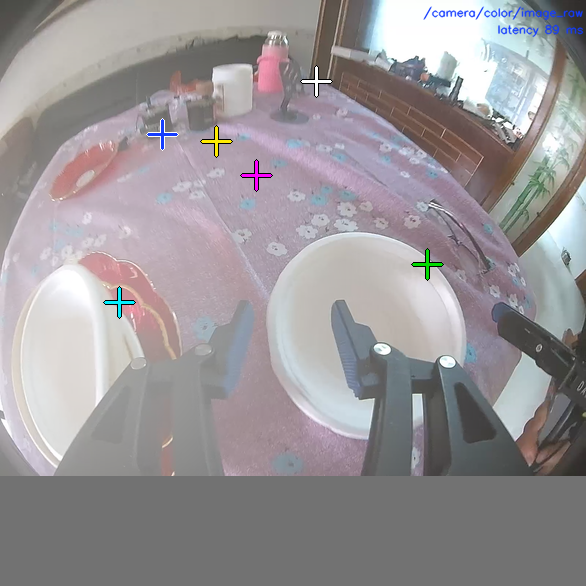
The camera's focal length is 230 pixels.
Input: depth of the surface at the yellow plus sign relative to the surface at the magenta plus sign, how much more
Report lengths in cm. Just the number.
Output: 4.6
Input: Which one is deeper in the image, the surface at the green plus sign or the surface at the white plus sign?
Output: surface at the white plus sign
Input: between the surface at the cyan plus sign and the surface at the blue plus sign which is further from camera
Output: surface at the blue plus sign
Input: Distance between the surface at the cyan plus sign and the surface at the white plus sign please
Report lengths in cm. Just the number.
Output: 182.1
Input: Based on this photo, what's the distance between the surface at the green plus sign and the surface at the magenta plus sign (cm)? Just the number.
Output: 23.2
